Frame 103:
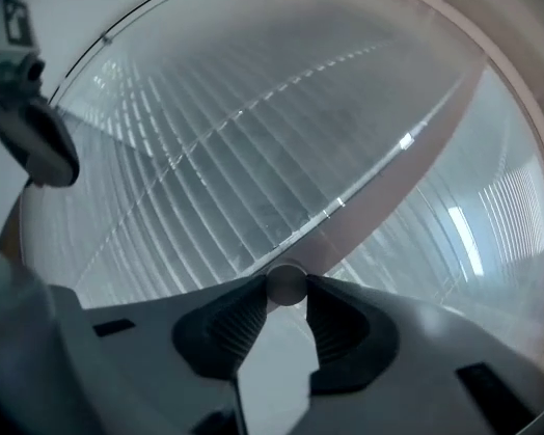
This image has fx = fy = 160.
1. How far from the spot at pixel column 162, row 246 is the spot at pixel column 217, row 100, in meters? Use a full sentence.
Measured in 3D, the distance from the spot at pixel column 217, row 100 to the spot at pixel column 162, row 246 is 0.195 m.
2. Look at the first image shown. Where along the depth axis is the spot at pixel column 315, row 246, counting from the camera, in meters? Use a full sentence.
The camera depth at the spot at pixel column 315, row 246 is 0.118 m.
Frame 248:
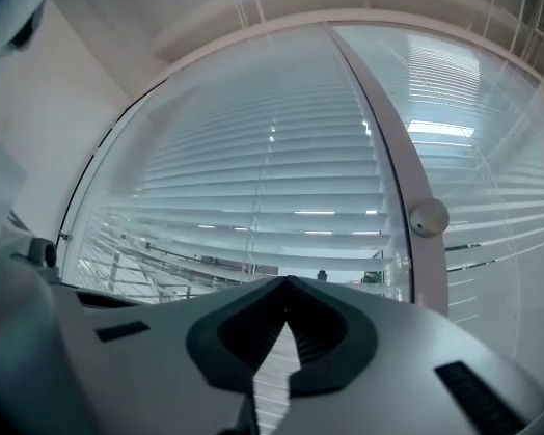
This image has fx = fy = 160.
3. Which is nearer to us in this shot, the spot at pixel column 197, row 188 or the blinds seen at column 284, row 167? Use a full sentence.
From the camera's viewpoint, the closer of the spot at pixel column 197, row 188 and the blinds seen at column 284, row 167 is the blinds seen at column 284, row 167.
